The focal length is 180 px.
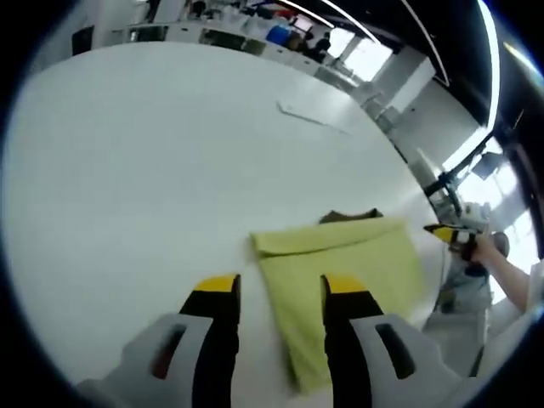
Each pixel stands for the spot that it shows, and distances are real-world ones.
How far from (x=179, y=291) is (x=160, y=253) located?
0.128ft

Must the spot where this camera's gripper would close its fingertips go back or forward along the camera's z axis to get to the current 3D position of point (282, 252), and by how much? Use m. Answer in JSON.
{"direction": "forward", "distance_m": 0.060}

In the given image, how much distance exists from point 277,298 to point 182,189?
154 mm

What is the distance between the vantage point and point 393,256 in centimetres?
28.1

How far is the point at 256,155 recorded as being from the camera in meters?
0.266

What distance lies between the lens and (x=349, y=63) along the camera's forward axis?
5.182m

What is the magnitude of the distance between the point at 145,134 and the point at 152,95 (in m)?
0.130

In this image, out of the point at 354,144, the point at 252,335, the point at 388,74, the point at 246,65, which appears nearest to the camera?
the point at 252,335

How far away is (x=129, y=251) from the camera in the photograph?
4.70 inches

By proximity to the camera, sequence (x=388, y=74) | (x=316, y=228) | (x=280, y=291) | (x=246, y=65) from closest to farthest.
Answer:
(x=280, y=291)
(x=316, y=228)
(x=246, y=65)
(x=388, y=74)

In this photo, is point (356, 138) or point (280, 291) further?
point (356, 138)

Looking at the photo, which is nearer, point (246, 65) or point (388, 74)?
point (246, 65)

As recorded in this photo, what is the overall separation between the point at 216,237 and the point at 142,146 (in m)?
0.161

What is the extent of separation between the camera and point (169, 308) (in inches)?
4.41

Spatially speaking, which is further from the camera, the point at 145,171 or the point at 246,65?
the point at 246,65

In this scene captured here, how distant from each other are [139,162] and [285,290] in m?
0.223

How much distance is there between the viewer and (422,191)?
65.9 centimetres

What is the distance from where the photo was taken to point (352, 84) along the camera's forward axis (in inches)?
94.28

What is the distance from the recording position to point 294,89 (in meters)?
0.548

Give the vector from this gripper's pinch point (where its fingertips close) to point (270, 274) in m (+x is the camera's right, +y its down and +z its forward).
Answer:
(-0.006, 0.024, 0.043)

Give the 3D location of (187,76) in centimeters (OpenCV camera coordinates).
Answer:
(-22.6, -30.1, 32.4)

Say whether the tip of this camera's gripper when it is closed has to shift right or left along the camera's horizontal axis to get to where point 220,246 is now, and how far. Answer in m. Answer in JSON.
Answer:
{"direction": "left", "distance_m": 0.056}

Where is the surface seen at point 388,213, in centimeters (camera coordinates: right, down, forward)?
(24.9, 3.3, 35.9)

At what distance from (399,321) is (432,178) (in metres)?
2.324

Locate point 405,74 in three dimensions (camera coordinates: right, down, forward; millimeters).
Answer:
(2854, -2839, 2569)

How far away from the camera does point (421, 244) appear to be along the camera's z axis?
0.375 m

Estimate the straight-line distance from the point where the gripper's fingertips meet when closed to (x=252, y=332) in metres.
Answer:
0.076
